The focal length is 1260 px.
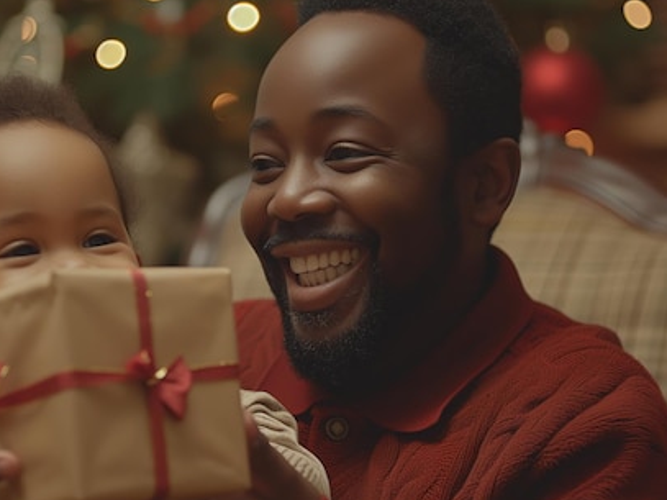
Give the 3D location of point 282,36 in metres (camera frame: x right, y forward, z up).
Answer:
(-0.10, 2.52, 0.42)

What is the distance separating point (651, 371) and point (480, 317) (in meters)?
0.37

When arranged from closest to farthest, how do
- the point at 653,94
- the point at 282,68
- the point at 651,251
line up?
the point at 282,68
the point at 651,251
the point at 653,94

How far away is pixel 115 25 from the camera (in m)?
2.62

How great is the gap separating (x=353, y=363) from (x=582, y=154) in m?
0.73

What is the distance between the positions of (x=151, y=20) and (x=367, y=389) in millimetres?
1487

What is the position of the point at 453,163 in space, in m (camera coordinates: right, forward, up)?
(0.11, 1.21, 0.08)

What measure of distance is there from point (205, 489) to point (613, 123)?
2.01 metres

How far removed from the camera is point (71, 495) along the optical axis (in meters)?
0.79

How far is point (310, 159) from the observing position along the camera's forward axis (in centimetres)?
119

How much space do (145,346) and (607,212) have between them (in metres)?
1.04

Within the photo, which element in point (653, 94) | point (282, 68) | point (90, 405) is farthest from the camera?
point (653, 94)

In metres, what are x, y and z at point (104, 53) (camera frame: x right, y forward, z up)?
(-0.47, 2.60, 0.41)

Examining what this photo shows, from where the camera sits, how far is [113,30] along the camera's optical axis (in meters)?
2.60

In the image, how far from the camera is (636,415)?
1.09 meters

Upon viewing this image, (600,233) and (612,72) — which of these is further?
(612,72)

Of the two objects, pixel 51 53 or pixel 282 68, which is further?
pixel 51 53

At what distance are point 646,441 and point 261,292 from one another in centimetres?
77

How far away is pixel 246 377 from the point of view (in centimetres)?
139

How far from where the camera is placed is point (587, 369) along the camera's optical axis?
1.16m

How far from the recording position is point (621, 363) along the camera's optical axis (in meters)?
1.19

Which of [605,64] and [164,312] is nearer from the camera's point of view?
[164,312]

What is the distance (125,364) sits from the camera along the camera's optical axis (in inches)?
32.3
